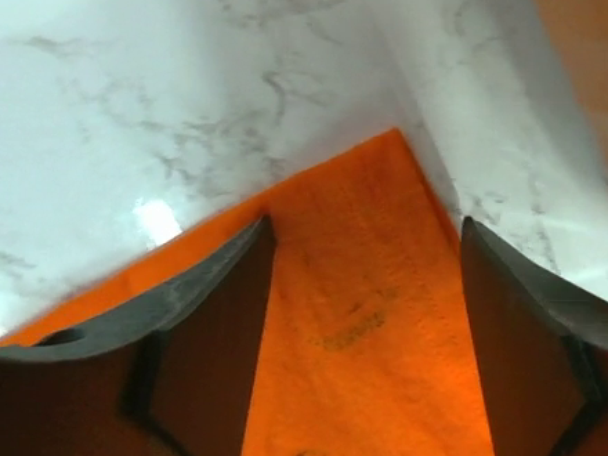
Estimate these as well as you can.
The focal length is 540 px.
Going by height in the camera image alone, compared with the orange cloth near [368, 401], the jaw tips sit higher.
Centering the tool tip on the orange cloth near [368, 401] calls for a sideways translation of 0.1 cm right.
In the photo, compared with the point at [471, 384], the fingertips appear higher.
